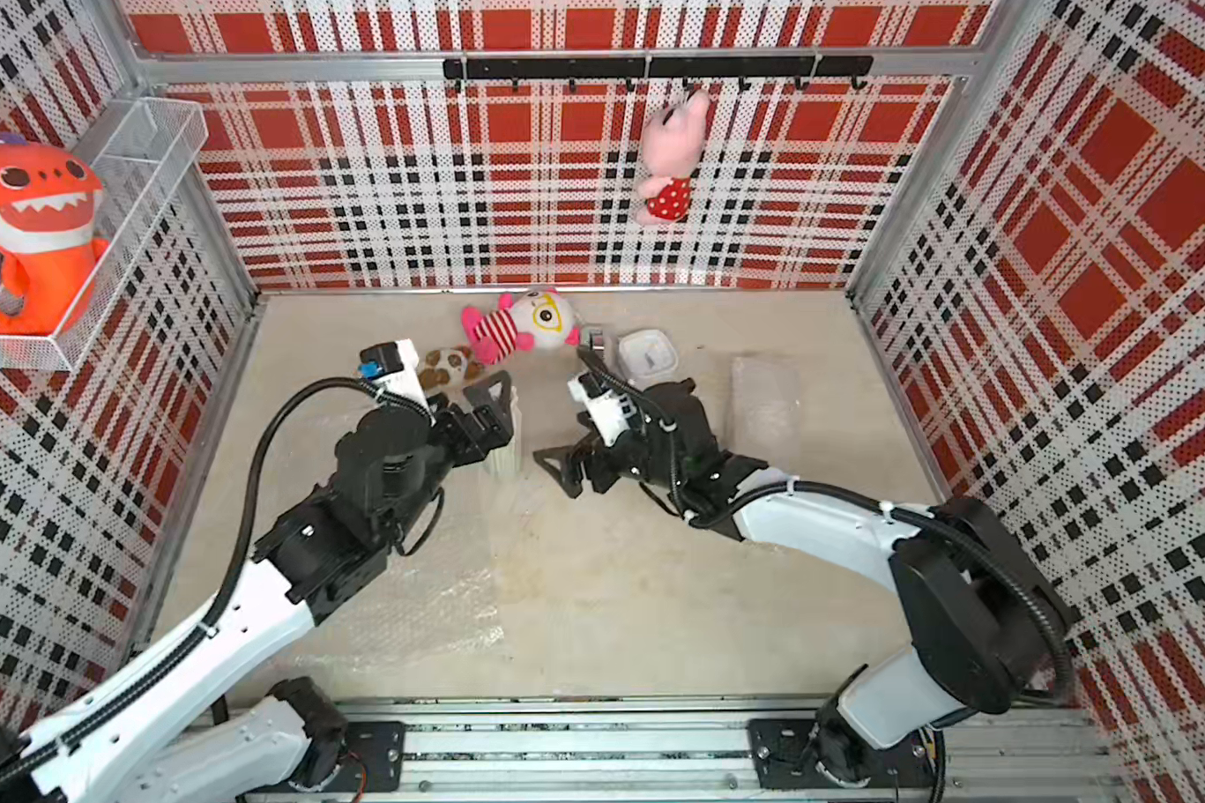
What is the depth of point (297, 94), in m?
0.966
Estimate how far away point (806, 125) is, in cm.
101.9
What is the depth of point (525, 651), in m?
0.830
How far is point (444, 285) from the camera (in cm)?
129.1
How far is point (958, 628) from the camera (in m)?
0.442
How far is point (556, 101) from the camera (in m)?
0.985
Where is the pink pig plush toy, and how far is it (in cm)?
(673, 139), 92.6 cm
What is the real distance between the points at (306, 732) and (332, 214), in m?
0.819
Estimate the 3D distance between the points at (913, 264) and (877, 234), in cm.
8.7
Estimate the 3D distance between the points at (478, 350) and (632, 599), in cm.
46.9
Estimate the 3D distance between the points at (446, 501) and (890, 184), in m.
0.935
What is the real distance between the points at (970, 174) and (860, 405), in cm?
38.5
